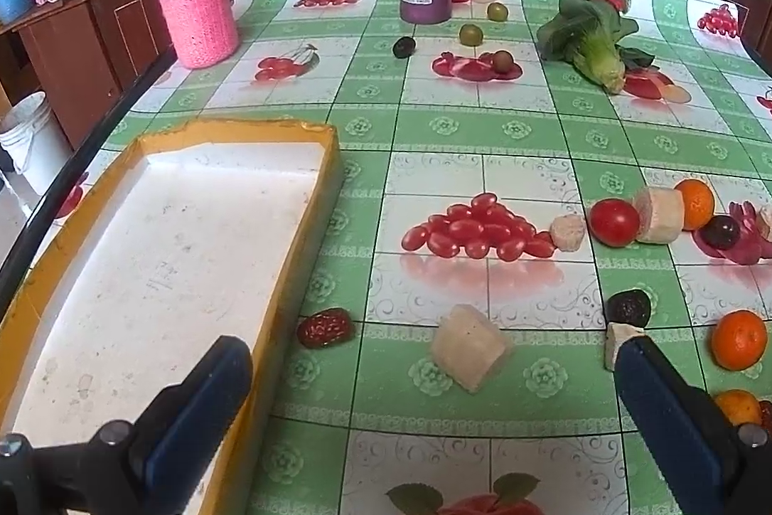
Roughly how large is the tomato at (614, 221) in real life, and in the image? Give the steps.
True size: about 3.0 cm
Endpoints: (614, 198), (614, 247)
Size in the image = 247 - 198 = 49 px
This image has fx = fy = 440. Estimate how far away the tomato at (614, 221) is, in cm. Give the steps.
Depth = focal length * true size / size in the image = 440 * 3.0 / 49 = 26.9 cm
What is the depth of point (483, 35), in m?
0.463
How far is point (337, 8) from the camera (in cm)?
52.3
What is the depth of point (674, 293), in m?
0.239
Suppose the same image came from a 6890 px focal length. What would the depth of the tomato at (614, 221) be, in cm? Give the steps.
Depth = focal length * true size / size in the image = 6890 * 3.0 / 49 = 421.8 cm
